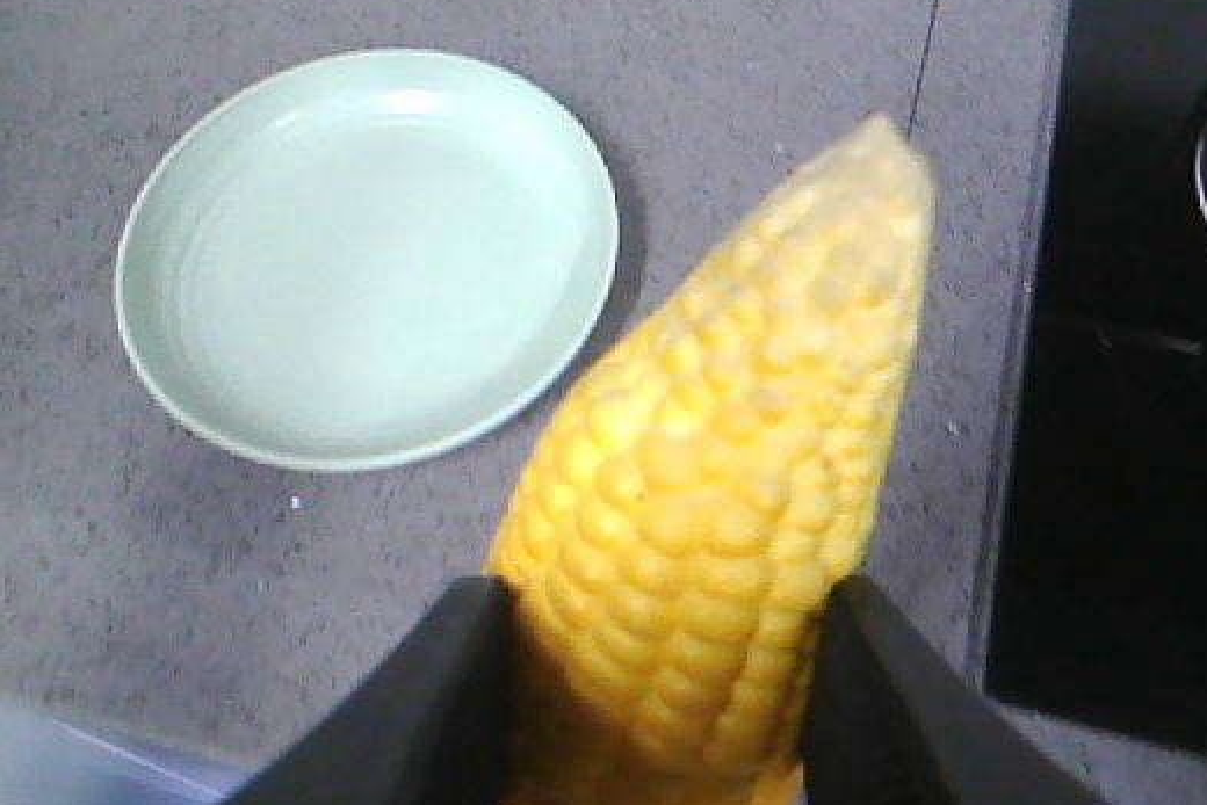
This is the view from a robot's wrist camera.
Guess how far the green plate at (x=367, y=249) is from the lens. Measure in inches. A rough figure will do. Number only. 19
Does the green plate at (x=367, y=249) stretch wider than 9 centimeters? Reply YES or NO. YES
